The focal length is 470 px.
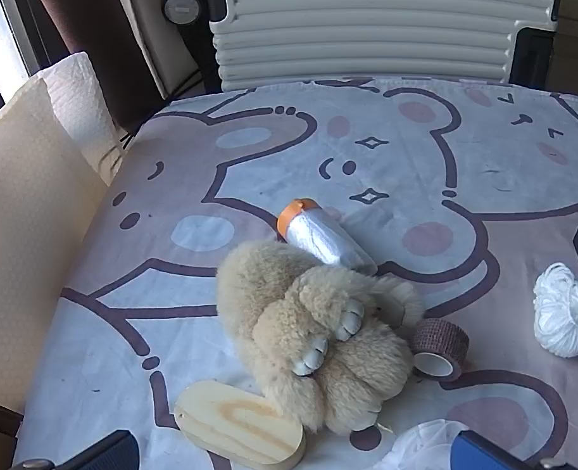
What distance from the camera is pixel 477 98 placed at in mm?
593

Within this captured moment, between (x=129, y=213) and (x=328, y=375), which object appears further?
(x=129, y=213)

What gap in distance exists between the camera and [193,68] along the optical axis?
0.70 m

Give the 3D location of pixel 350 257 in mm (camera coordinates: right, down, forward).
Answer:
(47, 17, 360)

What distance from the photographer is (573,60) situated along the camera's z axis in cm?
114.9

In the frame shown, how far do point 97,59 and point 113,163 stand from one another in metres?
0.15

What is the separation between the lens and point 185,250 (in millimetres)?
443

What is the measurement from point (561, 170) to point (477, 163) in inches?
4.14

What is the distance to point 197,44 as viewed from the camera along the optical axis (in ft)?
2.13

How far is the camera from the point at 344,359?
287mm

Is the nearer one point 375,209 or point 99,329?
point 99,329

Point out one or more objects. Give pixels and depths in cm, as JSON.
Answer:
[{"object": "plush toy", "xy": [320, 335], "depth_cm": 28.4}]

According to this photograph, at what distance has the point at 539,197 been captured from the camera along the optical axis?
0.45m

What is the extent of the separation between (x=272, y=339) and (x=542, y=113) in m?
0.51

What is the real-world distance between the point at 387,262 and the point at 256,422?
0.18 metres

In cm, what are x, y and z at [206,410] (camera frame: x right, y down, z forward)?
(-5.6, 11.6, 29.9)

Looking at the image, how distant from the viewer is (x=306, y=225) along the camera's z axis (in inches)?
15.34

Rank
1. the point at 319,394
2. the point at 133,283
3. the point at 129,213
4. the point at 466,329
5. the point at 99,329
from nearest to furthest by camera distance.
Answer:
1. the point at 319,394
2. the point at 466,329
3. the point at 99,329
4. the point at 133,283
5. the point at 129,213
